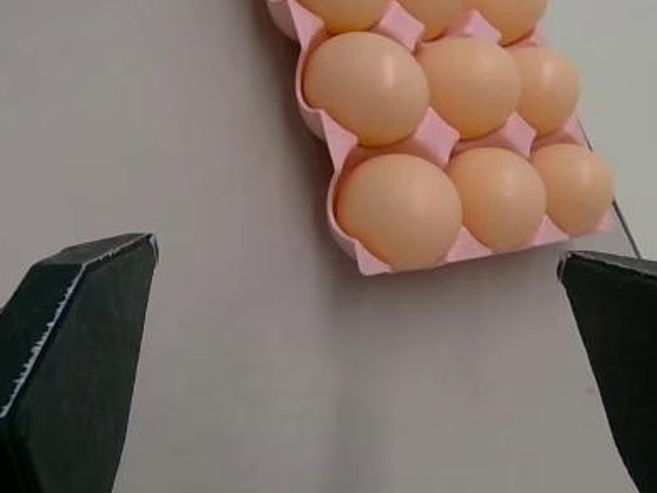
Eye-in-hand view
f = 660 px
<question>Which of these is closer to the viewer: the carton @ (370, 264) or the point at (651, 375)?</question>
<answer>The point at (651, 375).</answer>
<question>What's the depth of the point at (96, 331) in this frame? No need to be exact.</question>
<answer>8 cm.</answer>
<question>Range to the point at (494, 191)? No need to be exact.</question>
<answer>24 cm.</answer>
<question>How far back from the lens is the point at (351, 102)? No need to be exact.</question>
<answer>22 cm.</answer>
<question>Could you estimate how far the point at (263, 161) is from the camera? No need to be exact.</question>
<answer>23 cm.</answer>
<question>Which is farther from the spot the photo was taken from, the point at (545, 132) or the point at (415, 167)?</question>
<answer>The point at (545, 132).</answer>
<question>What's the distance between the carton @ (370, 264) and the point at (494, 191)? No need to be exact.</question>
<answer>6 cm.</answer>
<question>what's the real distance the point at (545, 132) to the point at (351, 102)
No need to be exact.</question>
<answer>10 cm.</answer>
